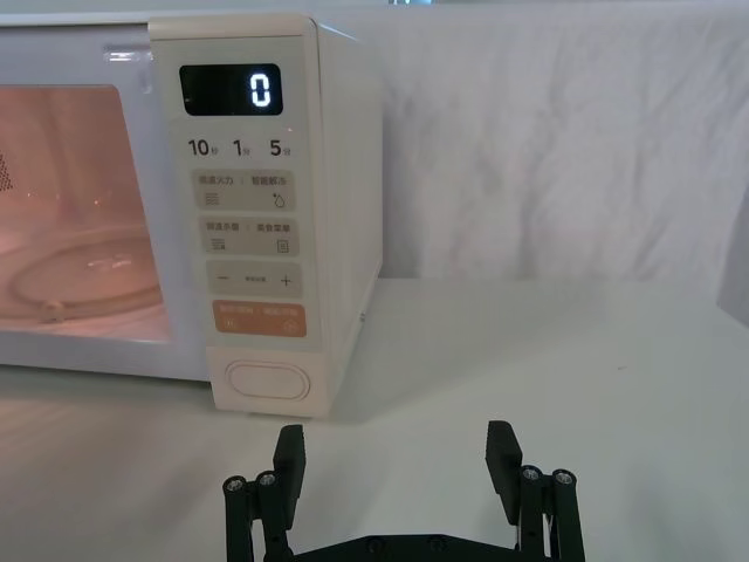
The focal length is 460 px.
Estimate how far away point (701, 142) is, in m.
0.536
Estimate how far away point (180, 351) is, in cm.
32.0
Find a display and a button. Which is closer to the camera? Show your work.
Display: pixel (214, 88), depth ≈ 22.9 cm
Button: pixel (229, 278), depth ≈ 27.3 cm
Compare the depths: 22.9 < 27.3
Answer: display
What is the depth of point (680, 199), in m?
0.564
